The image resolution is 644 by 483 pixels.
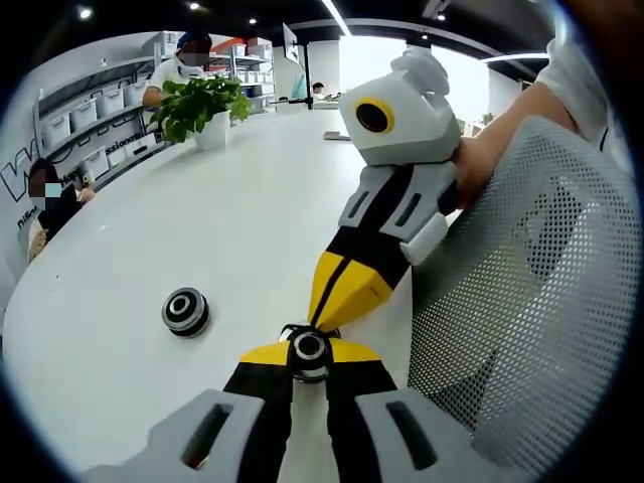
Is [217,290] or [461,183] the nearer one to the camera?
[461,183]

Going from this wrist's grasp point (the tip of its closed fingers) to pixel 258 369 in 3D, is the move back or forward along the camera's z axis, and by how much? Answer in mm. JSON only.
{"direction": "back", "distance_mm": 40}

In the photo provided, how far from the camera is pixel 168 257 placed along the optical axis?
0.219m

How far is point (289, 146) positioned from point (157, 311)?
1.706ft

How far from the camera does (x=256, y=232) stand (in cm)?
24.6

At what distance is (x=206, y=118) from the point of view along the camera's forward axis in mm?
524

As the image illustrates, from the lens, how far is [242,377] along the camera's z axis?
0.069m

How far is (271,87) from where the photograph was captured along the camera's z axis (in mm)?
3609

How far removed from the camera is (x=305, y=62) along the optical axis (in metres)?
1.405

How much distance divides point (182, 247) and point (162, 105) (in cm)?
64.3

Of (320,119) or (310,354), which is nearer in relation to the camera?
(310,354)

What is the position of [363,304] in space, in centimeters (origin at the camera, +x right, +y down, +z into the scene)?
(2.5, 3.4, 11.6)

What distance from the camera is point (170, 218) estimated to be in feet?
0.952

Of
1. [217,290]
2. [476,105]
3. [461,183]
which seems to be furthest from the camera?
[476,105]

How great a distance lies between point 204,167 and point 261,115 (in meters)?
1.336

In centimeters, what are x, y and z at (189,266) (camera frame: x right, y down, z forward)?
(-14.6, 2.4, 20.7)

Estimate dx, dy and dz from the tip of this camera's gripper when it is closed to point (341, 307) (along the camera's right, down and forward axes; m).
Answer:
(0.009, -0.024, -0.002)

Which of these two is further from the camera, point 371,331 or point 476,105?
point 476,105

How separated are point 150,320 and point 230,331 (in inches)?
3.76

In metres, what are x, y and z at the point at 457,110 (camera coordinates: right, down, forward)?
(3.287, -3.219, 3.506)

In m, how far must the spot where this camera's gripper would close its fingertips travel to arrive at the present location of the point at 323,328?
0.010

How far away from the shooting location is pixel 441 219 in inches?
4.12

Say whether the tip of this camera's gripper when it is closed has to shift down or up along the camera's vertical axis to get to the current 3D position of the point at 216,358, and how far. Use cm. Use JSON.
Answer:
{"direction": "down", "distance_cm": 2.8}

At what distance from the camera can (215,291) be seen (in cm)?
18.1

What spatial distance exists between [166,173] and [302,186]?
49.1cm

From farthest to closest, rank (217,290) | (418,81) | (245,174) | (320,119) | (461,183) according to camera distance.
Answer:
1. (320,119)
2. (245,174)
3. (217,290)
4. (461,183)
5. (418,81)

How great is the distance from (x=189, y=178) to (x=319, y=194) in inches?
13.60
